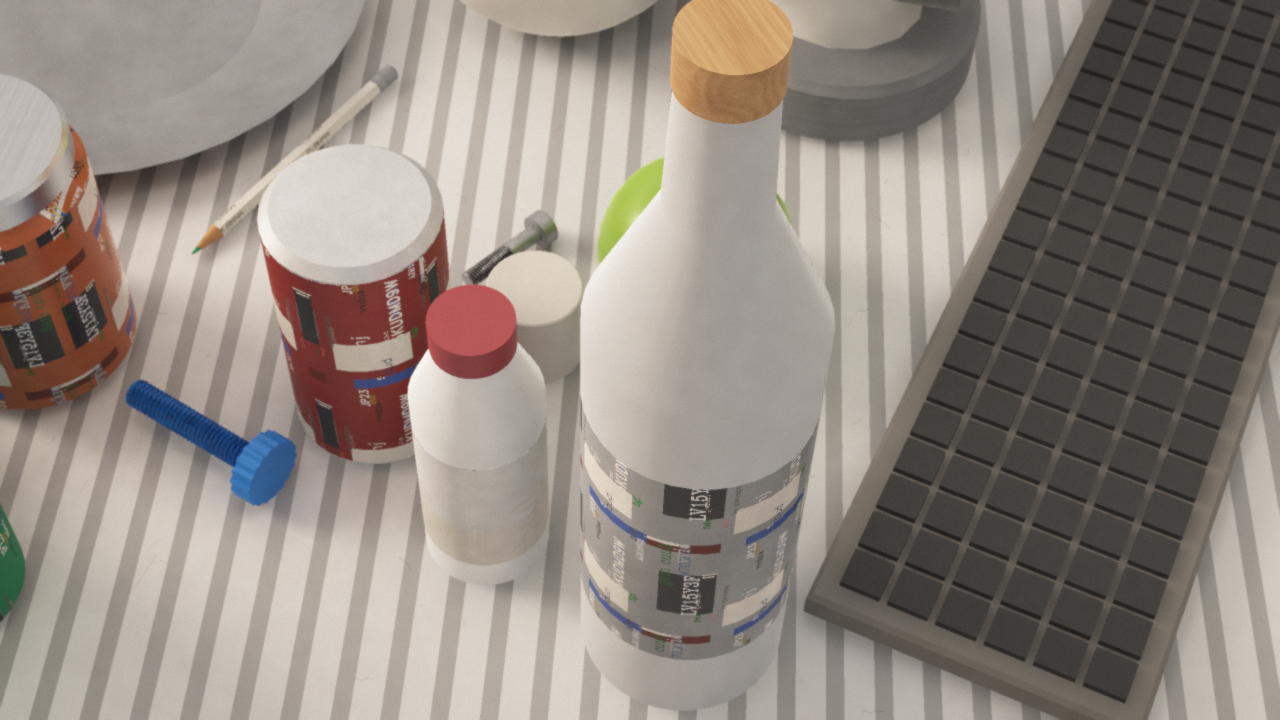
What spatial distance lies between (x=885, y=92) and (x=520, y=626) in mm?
297

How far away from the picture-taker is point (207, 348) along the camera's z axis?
2.532 feet

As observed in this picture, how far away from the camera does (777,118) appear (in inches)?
18.70

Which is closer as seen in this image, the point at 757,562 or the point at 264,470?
the point at 757,562

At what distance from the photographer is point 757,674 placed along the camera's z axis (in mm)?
681

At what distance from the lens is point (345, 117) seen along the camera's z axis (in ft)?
2.77

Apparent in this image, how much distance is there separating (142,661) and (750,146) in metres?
0.34

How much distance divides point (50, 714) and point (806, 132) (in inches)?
16.13

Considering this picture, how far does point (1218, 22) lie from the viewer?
0.88 meters

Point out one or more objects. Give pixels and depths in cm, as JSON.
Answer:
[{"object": "bolt", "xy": [531, 235], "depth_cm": 79.9}, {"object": "can", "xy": [354, 291], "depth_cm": 64.7}]

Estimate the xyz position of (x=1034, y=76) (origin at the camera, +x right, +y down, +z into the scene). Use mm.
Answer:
(187, -135, 879)

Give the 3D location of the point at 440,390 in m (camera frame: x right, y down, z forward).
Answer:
(-0.067, 0.010, 0.625)

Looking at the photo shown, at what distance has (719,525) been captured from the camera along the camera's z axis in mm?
576

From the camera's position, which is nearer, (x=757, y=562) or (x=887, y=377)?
(x=757, y=562)

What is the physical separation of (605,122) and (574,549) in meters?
0.23

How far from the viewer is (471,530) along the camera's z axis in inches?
26.62

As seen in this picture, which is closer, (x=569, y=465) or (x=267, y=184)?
(x=569, y=465)

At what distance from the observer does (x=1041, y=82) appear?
2.878 ft
